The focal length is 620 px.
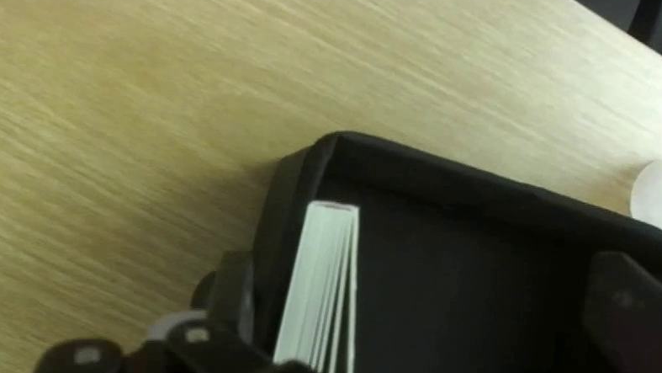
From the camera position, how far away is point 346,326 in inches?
6.51

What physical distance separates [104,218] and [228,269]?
0.392 feet

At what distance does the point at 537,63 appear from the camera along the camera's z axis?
12.20 inches

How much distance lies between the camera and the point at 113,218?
0.243m

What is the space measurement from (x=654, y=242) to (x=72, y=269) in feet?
0.744

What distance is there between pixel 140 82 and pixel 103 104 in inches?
0.68

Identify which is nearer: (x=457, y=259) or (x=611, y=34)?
(x=457, y=259)

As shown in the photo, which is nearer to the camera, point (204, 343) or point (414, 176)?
point (204, 343)

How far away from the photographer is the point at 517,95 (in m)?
0.305

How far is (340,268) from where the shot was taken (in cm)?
16.3

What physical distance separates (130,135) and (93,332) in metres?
0.079

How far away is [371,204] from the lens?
0.270m

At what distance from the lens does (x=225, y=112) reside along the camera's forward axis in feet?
0.855

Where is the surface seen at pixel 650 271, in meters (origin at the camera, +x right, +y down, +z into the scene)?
(0.137, 0.037, 0.269)

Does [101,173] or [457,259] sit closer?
[101,173]

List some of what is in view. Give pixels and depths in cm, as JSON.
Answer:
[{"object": "book", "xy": [322, 276], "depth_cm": 16.2}]

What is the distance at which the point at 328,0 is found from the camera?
27.9 cm

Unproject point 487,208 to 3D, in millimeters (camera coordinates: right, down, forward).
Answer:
(66, 9, 265)
